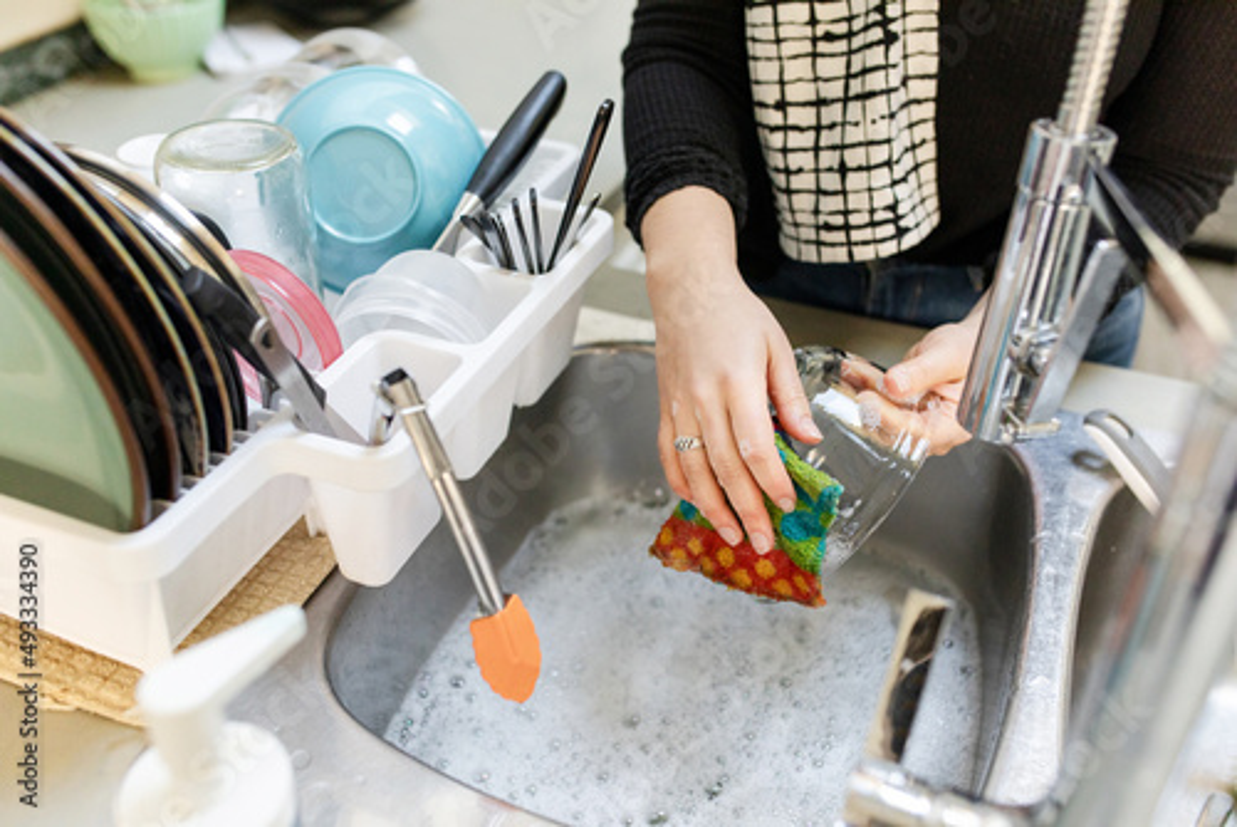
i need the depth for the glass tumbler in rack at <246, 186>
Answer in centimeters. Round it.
The camera is 93 centimeters from the glass tumbler in rack at <246, 186>.
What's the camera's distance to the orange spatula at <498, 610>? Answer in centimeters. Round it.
78 centimeters or so.
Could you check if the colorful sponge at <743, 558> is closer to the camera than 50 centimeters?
nope
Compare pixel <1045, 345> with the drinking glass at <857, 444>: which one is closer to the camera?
Pixel <1045, 345>.
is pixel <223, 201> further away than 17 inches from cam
yep
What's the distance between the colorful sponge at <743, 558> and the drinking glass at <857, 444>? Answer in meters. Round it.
approx 0.09 meters
